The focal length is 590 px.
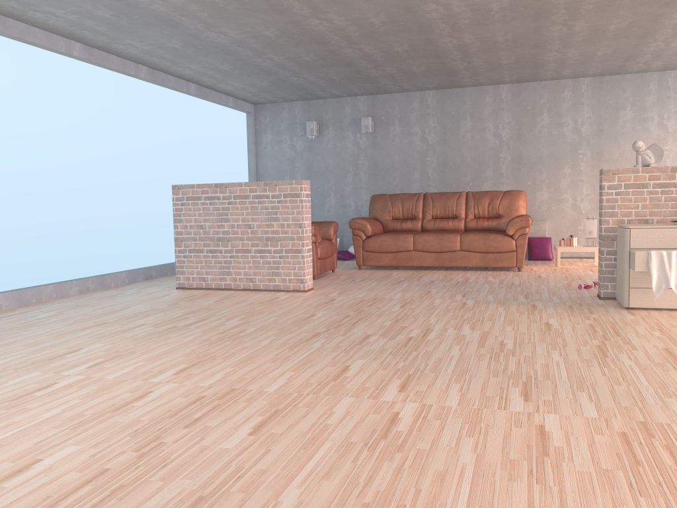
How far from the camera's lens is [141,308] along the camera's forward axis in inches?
191

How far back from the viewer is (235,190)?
5.68 metres

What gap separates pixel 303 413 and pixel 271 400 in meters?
0.21

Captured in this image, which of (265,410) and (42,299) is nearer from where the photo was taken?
(265,410)

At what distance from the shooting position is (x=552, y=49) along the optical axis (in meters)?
6.47

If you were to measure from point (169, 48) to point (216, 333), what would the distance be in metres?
3.60

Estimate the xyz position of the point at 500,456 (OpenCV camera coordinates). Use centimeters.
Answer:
(51, 64, 186)

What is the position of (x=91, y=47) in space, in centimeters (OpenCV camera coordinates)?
(-251, -210, 595)

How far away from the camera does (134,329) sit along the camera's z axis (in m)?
3.99

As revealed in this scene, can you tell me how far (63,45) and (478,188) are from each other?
5.60 meters

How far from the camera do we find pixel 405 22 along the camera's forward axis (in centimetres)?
537

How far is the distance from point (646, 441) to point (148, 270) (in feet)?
19.4

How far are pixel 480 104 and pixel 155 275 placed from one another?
5.07 m

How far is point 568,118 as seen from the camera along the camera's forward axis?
318 inches

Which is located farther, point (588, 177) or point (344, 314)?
point (588, 177)

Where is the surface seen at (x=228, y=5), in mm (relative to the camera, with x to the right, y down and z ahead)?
(-906, -2042, 4824)

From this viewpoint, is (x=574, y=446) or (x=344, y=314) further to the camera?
(x=344, y=314)

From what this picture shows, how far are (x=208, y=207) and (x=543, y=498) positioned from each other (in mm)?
4714

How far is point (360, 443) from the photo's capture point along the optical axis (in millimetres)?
1993

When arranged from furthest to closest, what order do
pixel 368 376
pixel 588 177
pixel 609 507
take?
pixel 588 177 > pixel 368 376 > pixel 609 507

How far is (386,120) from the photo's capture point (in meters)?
8.85

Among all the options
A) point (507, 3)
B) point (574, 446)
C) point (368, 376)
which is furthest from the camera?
point (507, 3)

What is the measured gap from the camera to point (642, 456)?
1.84m
